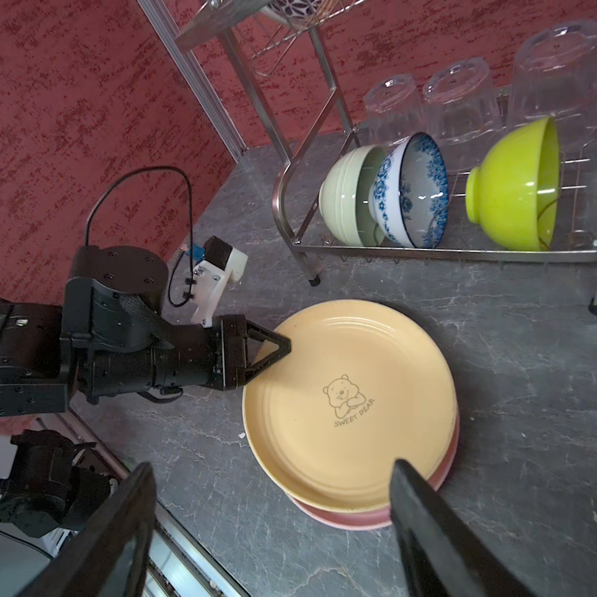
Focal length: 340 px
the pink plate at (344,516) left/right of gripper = right
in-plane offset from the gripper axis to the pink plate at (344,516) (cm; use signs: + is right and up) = 6.9, -21.0
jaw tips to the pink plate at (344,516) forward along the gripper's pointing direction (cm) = 11.7
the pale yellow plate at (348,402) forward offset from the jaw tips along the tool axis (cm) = 20.2
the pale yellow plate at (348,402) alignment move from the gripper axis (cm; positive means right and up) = 8.8, -16.8
